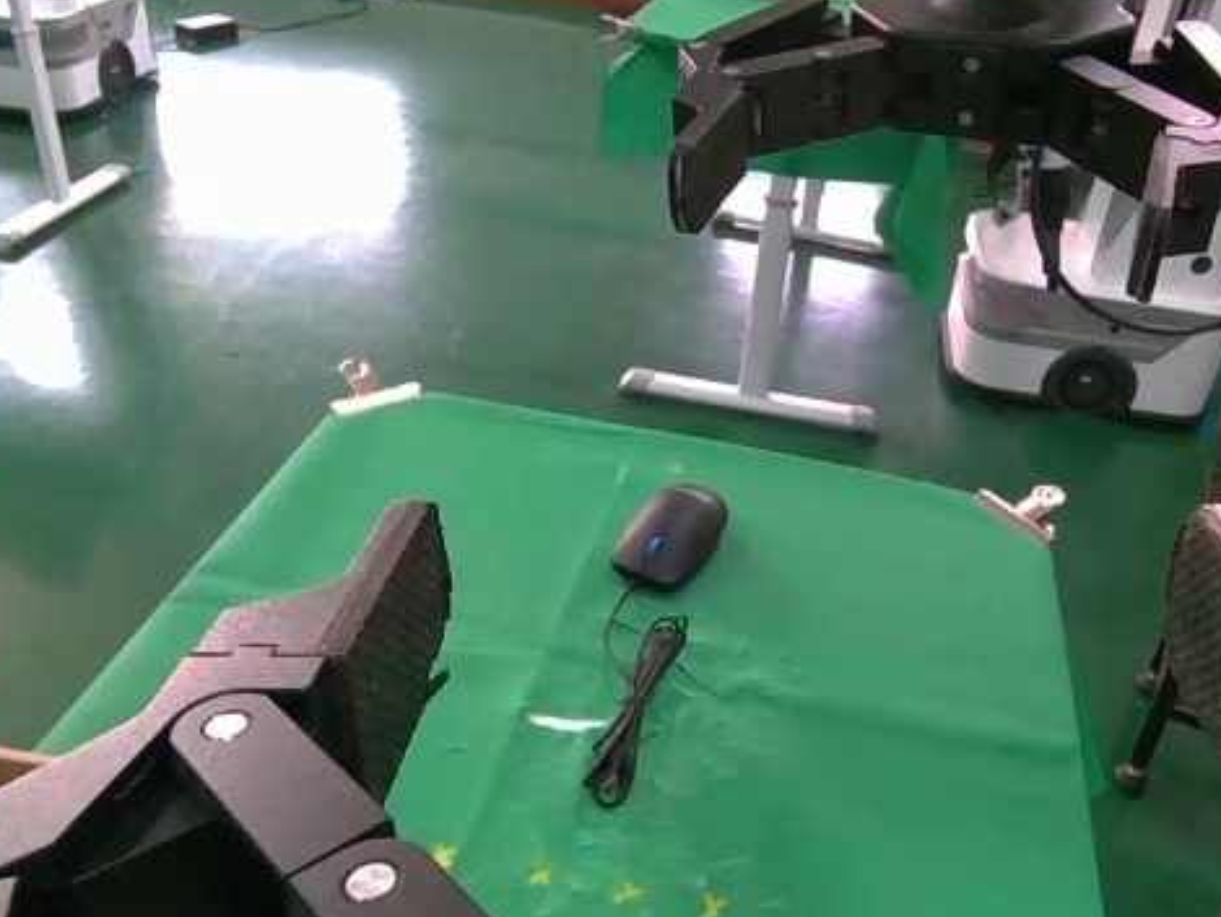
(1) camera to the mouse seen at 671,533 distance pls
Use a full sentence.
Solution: The mouse seen at 671,533 sits 77.5 cm from the camera.
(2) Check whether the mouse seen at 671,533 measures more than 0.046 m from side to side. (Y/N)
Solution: Y.
